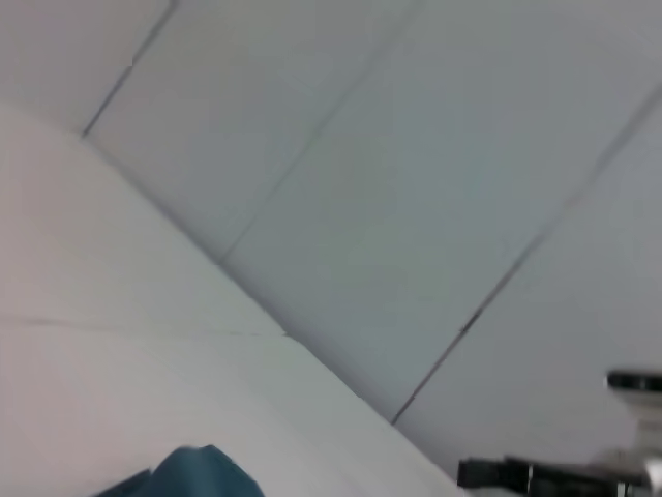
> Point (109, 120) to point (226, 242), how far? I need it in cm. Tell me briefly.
The direct distance between point (109, 120) and point (226, 242) works out to 34.3 cm.
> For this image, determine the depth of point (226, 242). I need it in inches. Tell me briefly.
Looking through the camera, point (226, 242) is about 41.7 in away.
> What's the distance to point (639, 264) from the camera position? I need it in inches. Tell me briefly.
Relative to the camera, point (639, 264) sits at a depth of 32.2 in.
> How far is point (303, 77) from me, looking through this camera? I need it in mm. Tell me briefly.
The z-distance from the camera to point (303, 77) is 1040 mm.
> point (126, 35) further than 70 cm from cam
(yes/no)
Yes.
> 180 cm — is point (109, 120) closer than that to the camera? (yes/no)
Yes.
